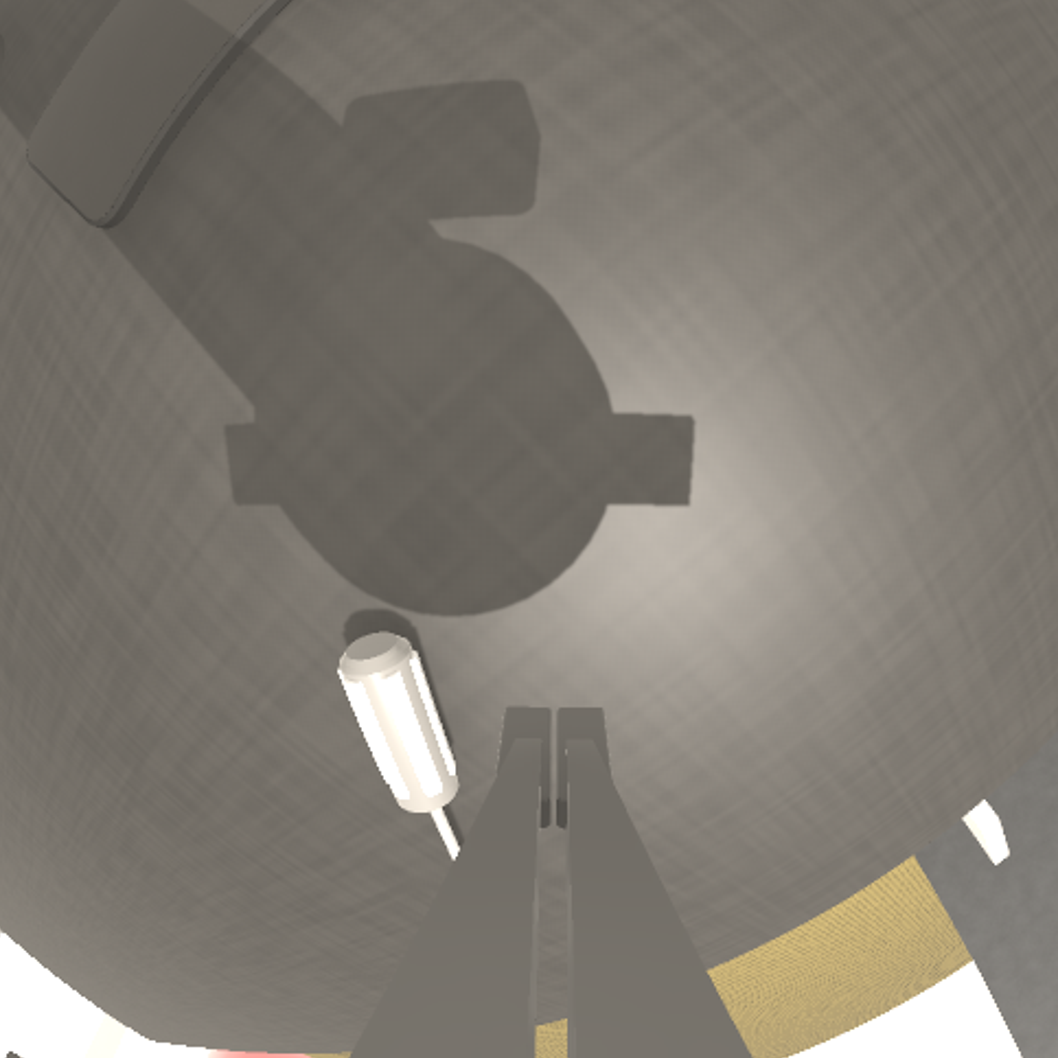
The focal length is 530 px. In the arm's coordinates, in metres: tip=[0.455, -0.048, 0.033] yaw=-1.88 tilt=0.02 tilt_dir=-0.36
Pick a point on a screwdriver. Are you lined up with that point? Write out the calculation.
Screwdriver: pixel (401, 726)
Spot straight below the gripper: (554, 608)
Error right in the picture ≈ -0.040 m
Error up in the picture ≈ -0.025 m
Picture right, in the arm's axes = (cos(yaw), sin(yaw)) = (cos(-1.88), sin(-1.88)) = (-0.304, -0.953)
Picture up, in the arm's axes = (-sin(yaw), cos(yaw)) = (0.953, -0.304)
Move = error right × picture right + error up × picture up = -0.040 × (-0.304, -0.953) + (-0.025) × (0.953, -0.304) = (-0.012, 0.046) m
New position = tip + move = (0.455, -0.048) + (-0.012, 0.046) = (0.443, -0.002) m
Distance to move = √((-0.012)² + 0.046²) = 0.048 m
Lined up (within 0.02 m)? 0.048 ≥ 0.02, so no
